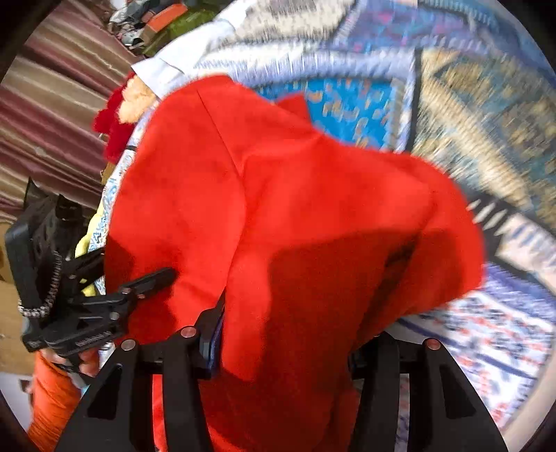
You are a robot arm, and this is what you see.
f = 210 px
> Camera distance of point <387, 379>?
Around 51 millimetres.
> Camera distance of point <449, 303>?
Around 88 millimetres.
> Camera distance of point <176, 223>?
Around 174 millimetres.
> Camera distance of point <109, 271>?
Around 152 millimetres.
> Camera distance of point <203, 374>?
Around 66 millimetres.
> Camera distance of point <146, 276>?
Around 147 millimetres.
